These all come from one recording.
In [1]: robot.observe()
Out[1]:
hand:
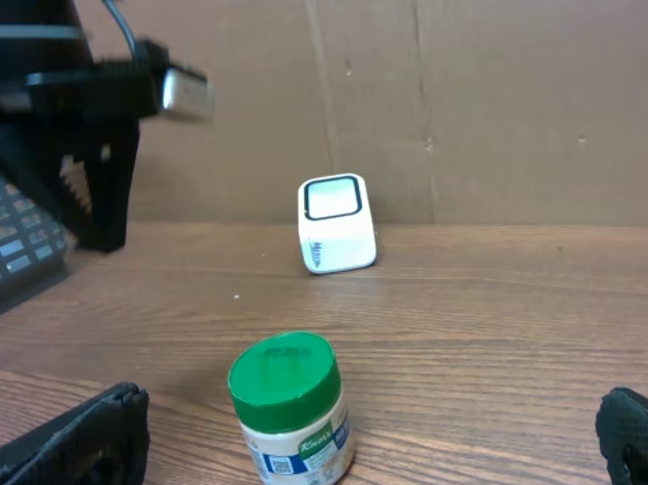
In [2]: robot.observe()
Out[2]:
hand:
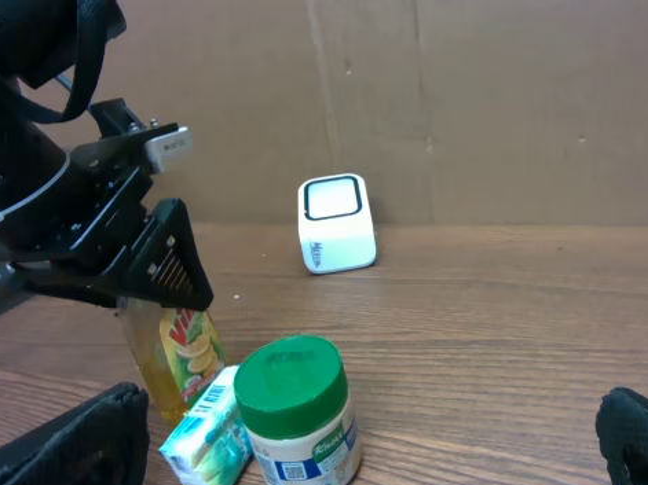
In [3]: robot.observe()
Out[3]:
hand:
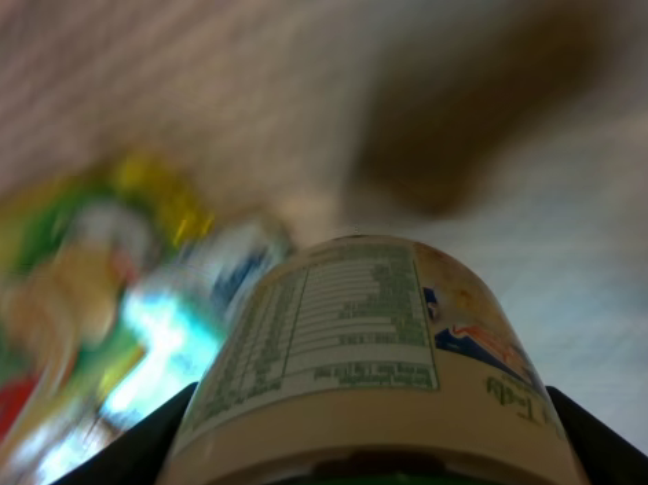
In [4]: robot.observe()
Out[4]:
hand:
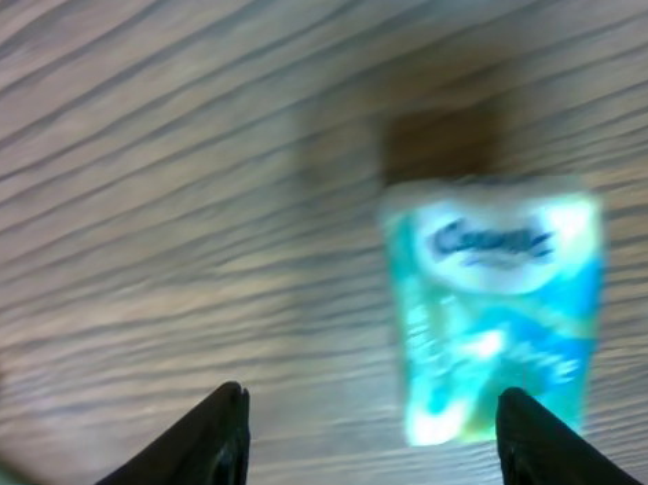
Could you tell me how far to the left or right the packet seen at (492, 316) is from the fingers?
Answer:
2.6 cm right, more or less.
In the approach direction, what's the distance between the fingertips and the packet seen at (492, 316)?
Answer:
I'd say 2.0 cm.
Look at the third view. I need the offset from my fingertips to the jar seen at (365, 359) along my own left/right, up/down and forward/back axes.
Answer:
0.3 cm left, 2.9 cm up and 2.0 cm back from the fingertips.
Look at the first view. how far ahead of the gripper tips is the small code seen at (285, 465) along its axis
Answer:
Approx. 10.9 cm.
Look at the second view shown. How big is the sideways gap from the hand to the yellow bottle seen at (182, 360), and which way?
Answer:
Just about 14.3 cm left.
